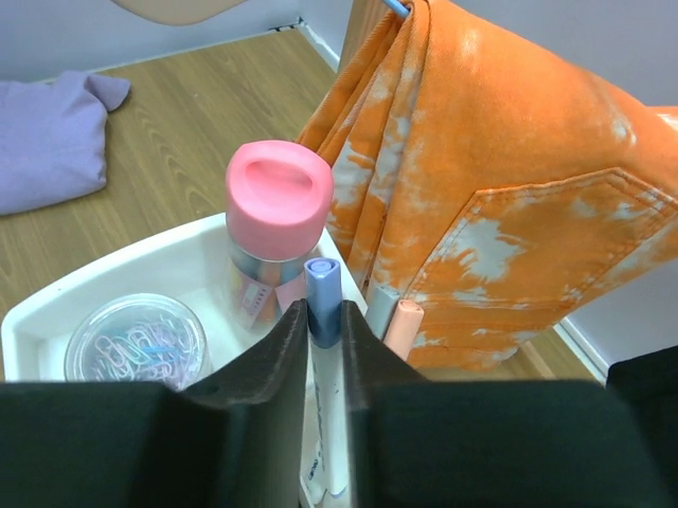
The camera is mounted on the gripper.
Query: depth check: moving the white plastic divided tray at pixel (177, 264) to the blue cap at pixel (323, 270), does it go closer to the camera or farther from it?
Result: closer
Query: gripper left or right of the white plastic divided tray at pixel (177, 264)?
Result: right
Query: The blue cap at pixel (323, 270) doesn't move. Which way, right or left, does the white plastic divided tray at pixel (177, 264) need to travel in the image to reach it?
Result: right
